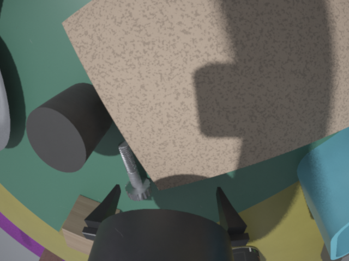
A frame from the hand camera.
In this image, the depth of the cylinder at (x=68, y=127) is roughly 10 centimetres.
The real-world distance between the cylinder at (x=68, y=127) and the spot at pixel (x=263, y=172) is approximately 16 centimetres.
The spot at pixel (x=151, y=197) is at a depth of 19 centimetres.
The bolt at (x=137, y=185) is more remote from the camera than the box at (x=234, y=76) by 6 centimetres.
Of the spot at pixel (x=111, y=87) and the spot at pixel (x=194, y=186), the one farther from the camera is the spot at pixel (x=194, y=186).
